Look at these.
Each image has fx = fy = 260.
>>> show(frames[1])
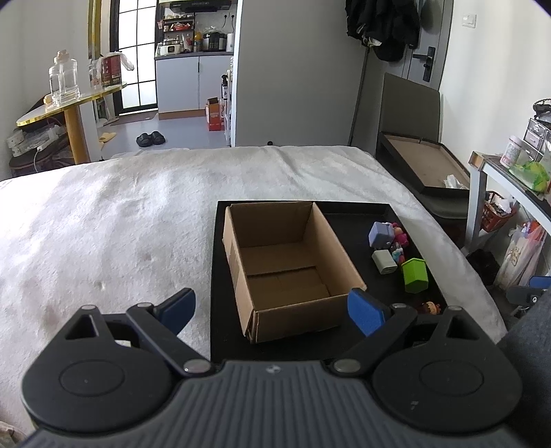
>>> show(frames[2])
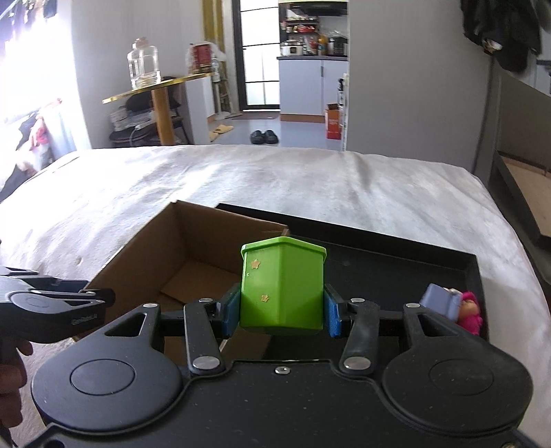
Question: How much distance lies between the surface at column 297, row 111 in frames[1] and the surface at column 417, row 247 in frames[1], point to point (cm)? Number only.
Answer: 144.9

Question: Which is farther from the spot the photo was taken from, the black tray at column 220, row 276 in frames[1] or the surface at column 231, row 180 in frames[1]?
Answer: surface at column 231, row 180 in frames[1]

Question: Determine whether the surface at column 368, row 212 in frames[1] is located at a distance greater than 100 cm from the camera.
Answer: No

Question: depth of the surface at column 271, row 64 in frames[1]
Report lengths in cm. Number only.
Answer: 141.0

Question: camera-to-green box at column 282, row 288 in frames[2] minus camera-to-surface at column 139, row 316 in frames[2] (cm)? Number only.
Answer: 3.5

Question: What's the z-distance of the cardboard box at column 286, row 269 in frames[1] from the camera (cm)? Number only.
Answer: 42.3

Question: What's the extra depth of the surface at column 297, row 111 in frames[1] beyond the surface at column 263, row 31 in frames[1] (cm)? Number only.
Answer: 41.4

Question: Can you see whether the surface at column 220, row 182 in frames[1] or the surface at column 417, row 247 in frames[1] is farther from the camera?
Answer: surface at column 220, row 182 in frames[1]

